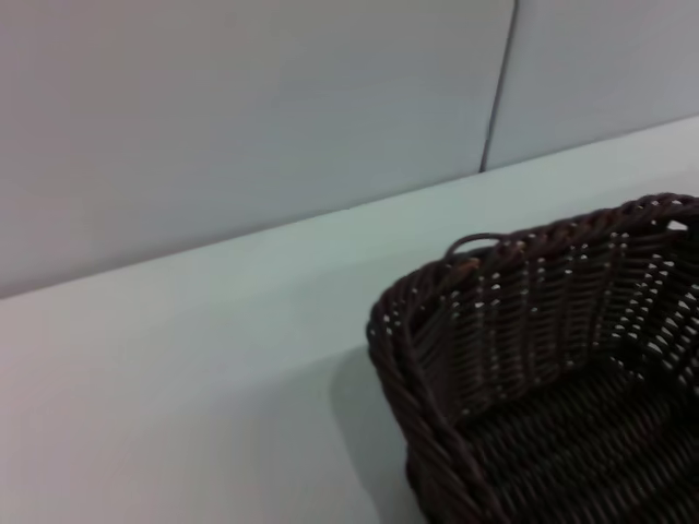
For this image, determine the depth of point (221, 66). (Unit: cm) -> 38 cm.
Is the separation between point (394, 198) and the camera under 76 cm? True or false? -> True.
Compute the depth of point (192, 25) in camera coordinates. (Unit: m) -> 0.36 m.
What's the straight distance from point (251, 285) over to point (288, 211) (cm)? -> 7 cm.
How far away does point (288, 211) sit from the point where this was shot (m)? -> 0.48 m.
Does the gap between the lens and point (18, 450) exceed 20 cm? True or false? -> True.
